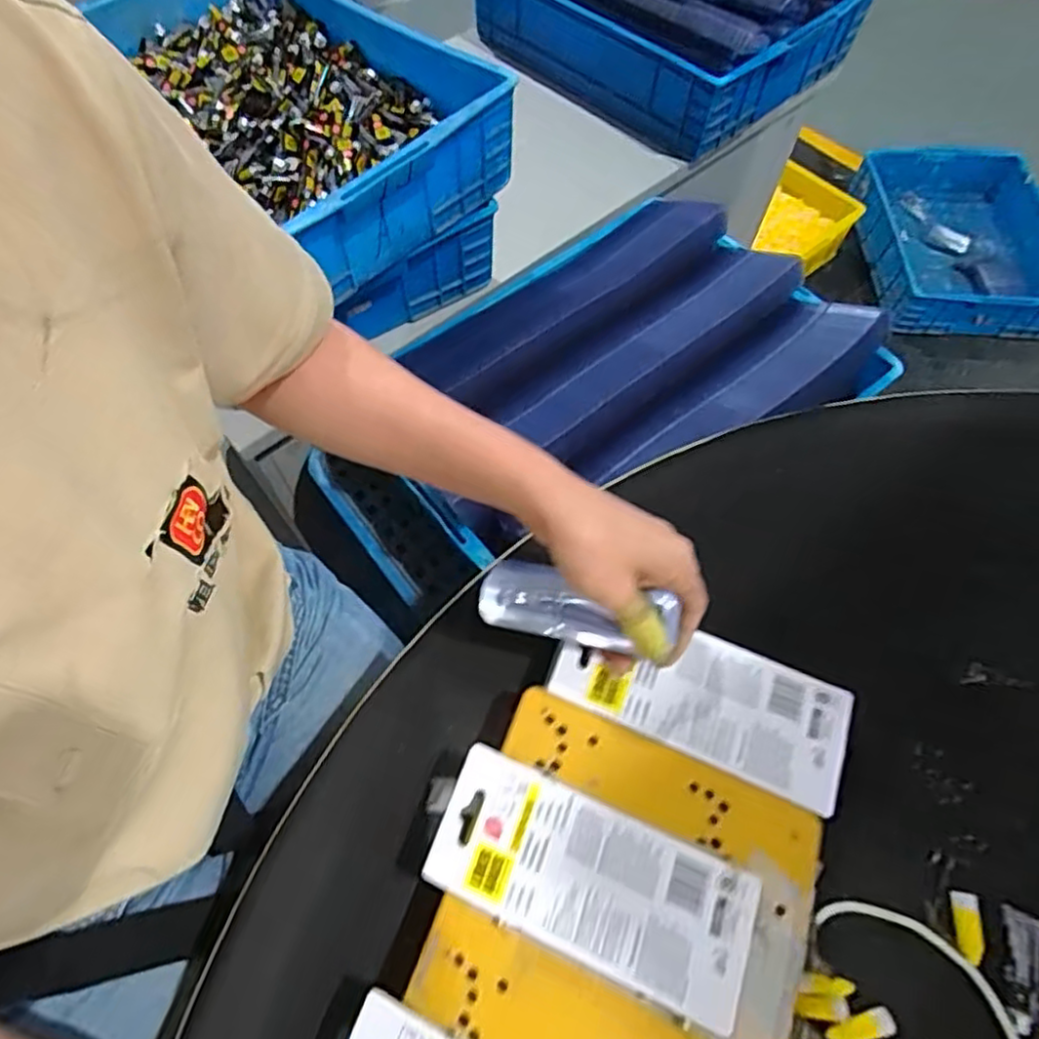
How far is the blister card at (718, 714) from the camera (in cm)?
39.1
